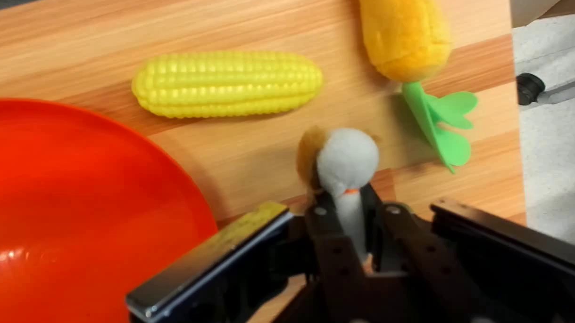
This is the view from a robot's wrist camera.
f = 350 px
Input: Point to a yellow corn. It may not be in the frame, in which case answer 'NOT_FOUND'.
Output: <226, 84>
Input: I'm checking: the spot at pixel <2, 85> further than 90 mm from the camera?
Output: yes
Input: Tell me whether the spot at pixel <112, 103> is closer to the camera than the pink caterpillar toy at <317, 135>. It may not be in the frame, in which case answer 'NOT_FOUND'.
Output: NOT_FOUND
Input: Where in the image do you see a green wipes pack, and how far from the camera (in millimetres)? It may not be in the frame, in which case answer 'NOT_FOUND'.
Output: NOT_FOUND
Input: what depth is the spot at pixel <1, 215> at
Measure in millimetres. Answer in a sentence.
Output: I'd say 188 mm.
